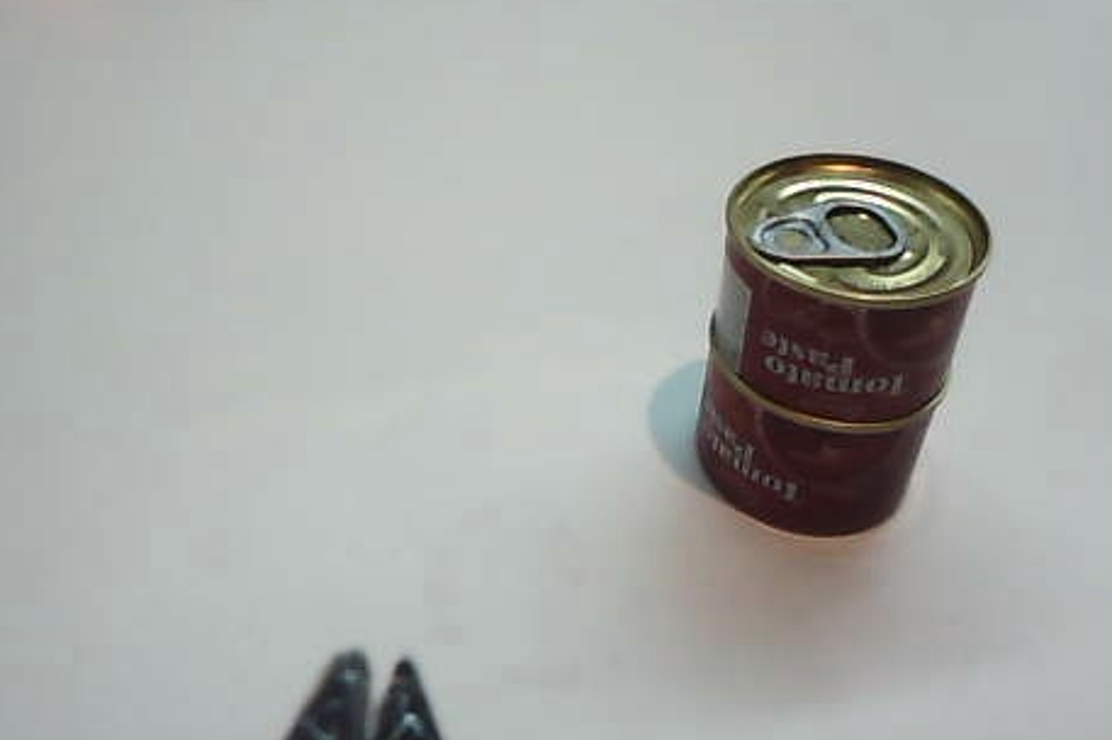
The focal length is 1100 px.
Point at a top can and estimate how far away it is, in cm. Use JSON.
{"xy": [860, 230], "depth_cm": 23.6}
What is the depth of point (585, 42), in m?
0.474
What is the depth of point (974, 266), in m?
0.224
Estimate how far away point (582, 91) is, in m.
0.439
